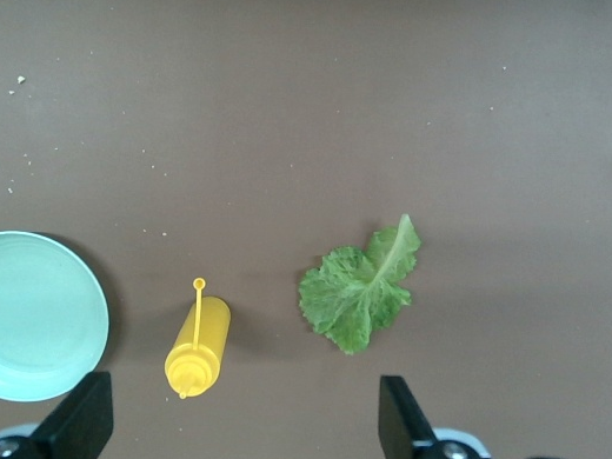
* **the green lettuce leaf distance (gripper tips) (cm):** 37
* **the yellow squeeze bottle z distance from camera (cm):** 39
